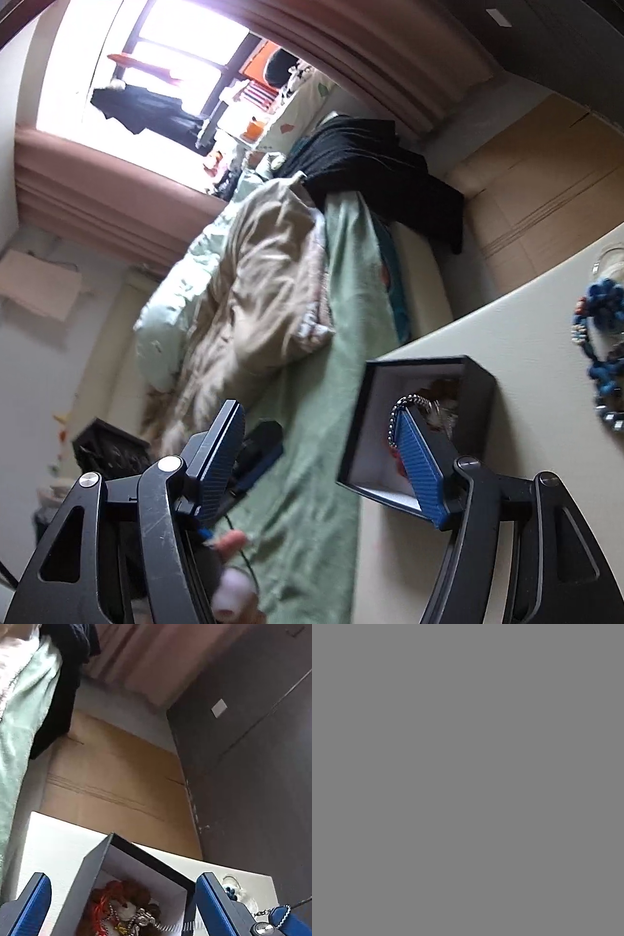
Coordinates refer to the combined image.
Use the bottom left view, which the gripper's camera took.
Camera distance of the surface at x=178, y=918?

about 0.7 ft

the surface at x=225, y=910 or the surface at x=201, y=740 nearer to camera

the surface at x=225, y=910

depth from camera for the surface at x=222, y=739

about 4.0 ft

How far into the scene is the surface at x=67, y=700, counting from the camera?

about 2.7 ft

Please verify whether the lens is less than 6 ft from the surface at x=212, y=705. Answer yes or no.

yes

Quick one: depth of the surface at x=208, y=629?

about 4.2 ft

Kindly provide the distance between the surface at x=201, y=740 and the surface at x=222, y=739.

about 0.5 ft

